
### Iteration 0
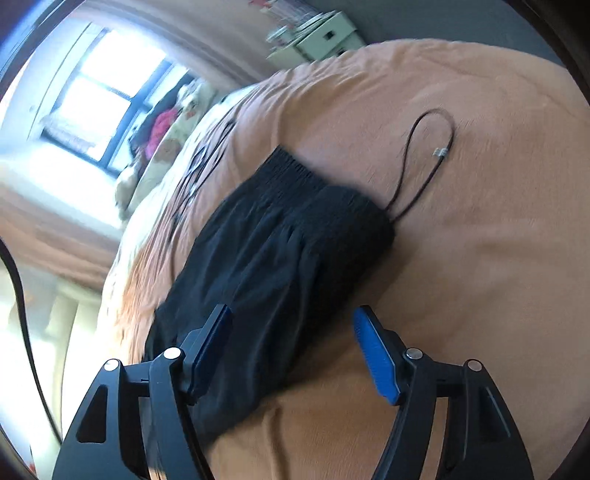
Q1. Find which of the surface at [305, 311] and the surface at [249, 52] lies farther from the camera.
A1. The surface at [249, 52]

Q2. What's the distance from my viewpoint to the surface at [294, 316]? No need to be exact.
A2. Approx. 14 cm

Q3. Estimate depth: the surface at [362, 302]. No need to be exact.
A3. Approx. 14 cm


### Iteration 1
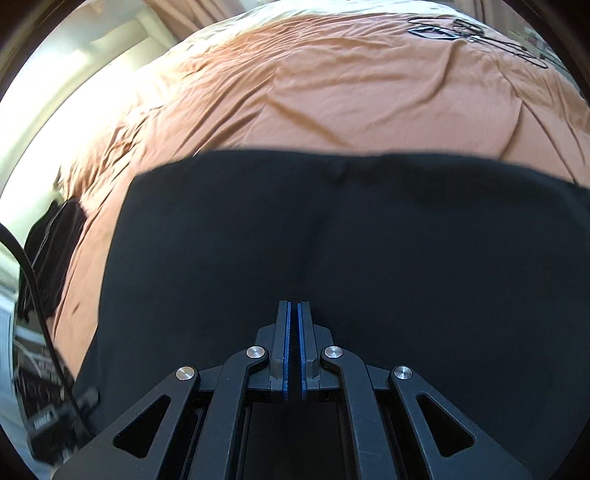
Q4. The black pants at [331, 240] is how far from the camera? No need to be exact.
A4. Approx. 14 cm

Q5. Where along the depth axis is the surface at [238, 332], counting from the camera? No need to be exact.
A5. Approx. 14 cm


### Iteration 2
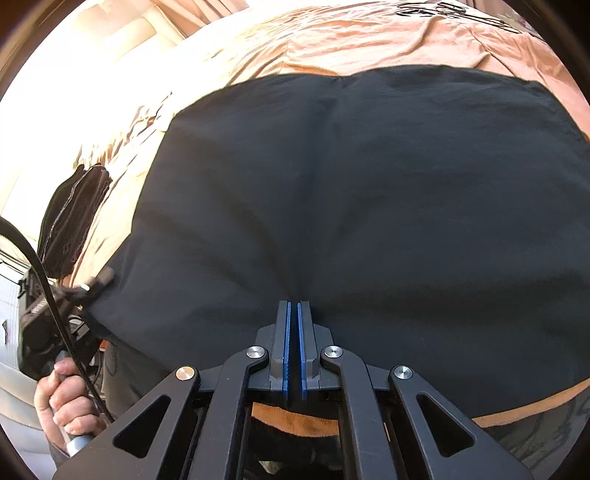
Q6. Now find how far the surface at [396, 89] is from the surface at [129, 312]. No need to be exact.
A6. Approx. 31 cm

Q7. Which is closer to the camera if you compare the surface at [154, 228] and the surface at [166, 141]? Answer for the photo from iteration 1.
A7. The surface at [154, 228]

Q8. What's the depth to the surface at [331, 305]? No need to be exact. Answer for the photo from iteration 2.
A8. Approx. 12 cm

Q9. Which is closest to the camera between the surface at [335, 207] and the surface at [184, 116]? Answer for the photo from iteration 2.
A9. The surface at [335, 207]

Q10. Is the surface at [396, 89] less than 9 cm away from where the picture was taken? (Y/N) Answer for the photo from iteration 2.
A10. N

